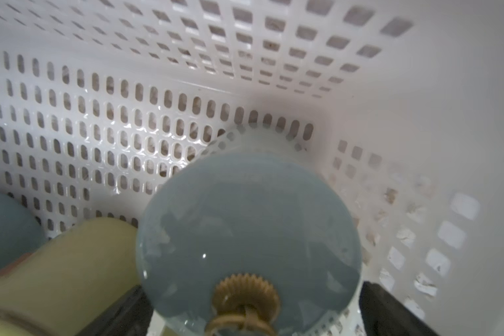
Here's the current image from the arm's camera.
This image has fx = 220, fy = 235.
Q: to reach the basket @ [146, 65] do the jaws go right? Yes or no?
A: No.
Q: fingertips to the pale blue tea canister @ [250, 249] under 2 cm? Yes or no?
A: No.
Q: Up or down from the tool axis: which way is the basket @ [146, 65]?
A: Up.
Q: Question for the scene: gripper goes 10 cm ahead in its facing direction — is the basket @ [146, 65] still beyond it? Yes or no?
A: No.
